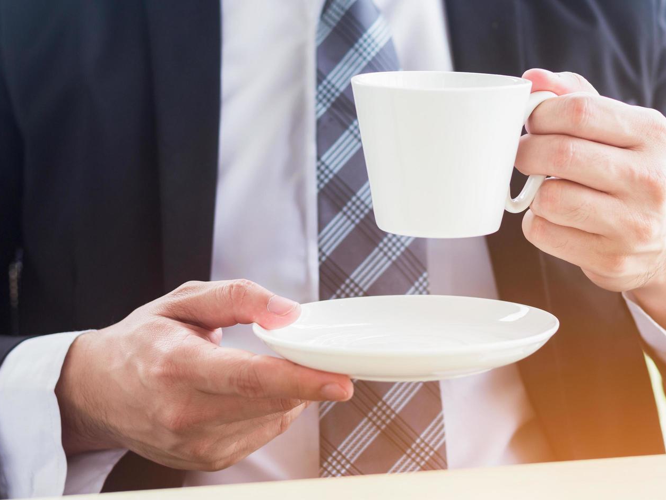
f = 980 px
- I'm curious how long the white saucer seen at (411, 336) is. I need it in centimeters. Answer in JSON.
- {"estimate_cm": 14.9}
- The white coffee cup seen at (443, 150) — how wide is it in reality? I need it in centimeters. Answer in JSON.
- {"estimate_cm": 9.0}
